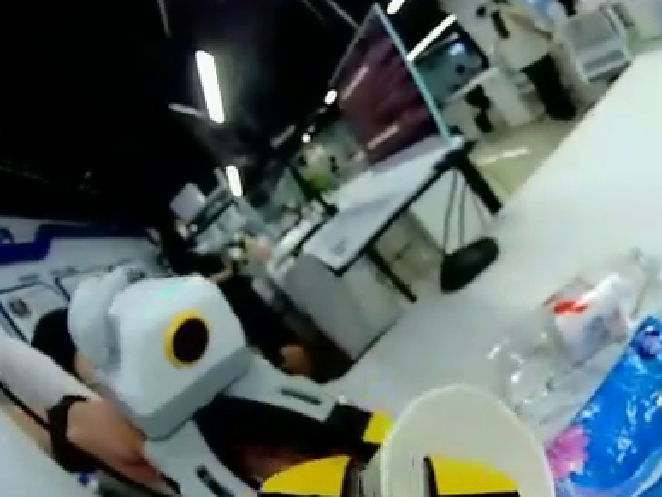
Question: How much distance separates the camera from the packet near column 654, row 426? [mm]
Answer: ~116 millimeters

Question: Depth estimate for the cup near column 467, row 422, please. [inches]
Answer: ~4.1 inches

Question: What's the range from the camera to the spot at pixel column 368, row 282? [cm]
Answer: ~177.1 centimeters

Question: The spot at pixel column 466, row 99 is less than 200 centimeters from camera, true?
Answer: No

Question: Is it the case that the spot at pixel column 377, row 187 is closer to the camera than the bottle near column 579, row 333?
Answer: No

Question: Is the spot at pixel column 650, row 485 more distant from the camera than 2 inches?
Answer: Yes

